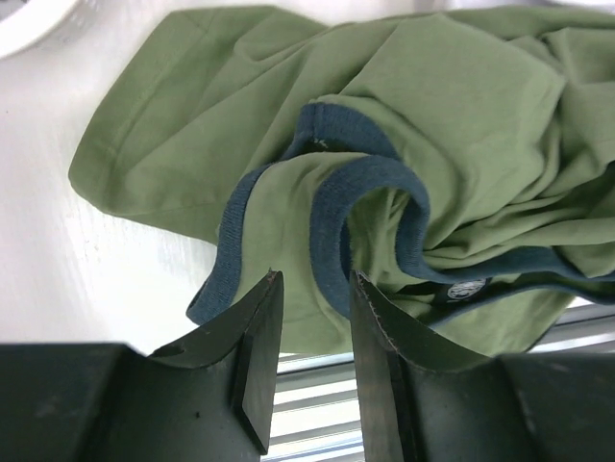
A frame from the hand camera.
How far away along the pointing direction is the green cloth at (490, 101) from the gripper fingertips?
3 in
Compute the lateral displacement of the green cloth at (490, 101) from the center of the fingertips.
right: 3 in
